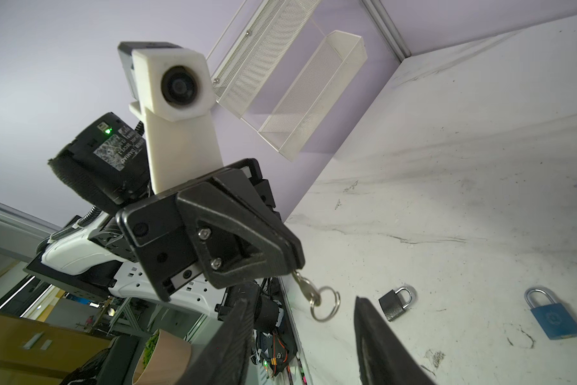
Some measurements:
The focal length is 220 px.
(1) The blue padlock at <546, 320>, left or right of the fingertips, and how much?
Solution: 238 mm right.
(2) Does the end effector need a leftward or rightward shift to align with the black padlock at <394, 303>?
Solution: Right.
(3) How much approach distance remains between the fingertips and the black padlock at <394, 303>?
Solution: 148 mm.
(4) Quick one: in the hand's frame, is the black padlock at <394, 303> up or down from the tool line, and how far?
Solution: 199 mm down.
